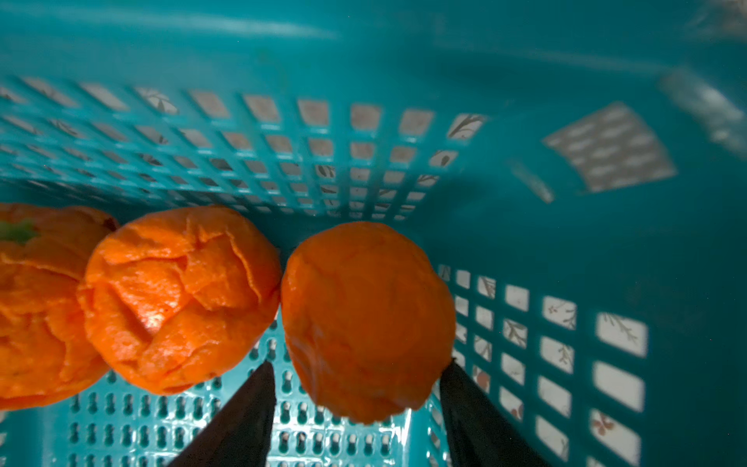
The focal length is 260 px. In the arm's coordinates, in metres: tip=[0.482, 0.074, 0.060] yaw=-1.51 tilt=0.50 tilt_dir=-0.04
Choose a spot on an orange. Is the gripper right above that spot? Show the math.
Orange: pixel (180, 287)
Going straight down, the gripper lands at: (364, 378)
Error right in the image ≈ -0.063 m
Error up in the image ≈ 0.032 m
Image right, in the arm's axes = (cos(yaw), sin(yaw)) = (cos(-1.51), sin(-1.51)) = (0.061, -0.998)
Image up, in the arm's axes = (-sin(yaw), cos(yaw)) = (0.998, 0.061)
Move = error right × image right + error up × image up = -0.063 × (0.061, -0.998) + 0.032 × (0.998, 0.061) = (0.028, 0.065) m
New position = tip + move = (0.482, 0.074) + (0.028, 0.065) = (0.510, 0.139) m
Length of the move = √(0.028² + 0.065²) = 0.071 m
Lined up (within 0.02 m)? 0.071 ≥ 0.02, so no
